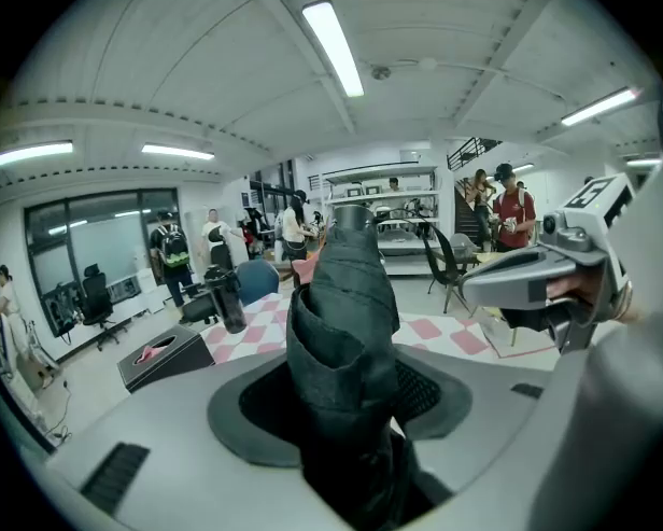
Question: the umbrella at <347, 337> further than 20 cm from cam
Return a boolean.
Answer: False

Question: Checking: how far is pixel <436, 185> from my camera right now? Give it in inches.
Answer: Approximately 93.0 in

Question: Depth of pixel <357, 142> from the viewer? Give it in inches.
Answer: Approximately 109.7 in

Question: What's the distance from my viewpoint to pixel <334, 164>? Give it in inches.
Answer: Approximately 178.0 in

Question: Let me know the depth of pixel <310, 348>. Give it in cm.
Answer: Approximately 8.4 cm

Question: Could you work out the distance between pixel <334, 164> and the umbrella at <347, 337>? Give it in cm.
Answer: Approximately 544.3 cm

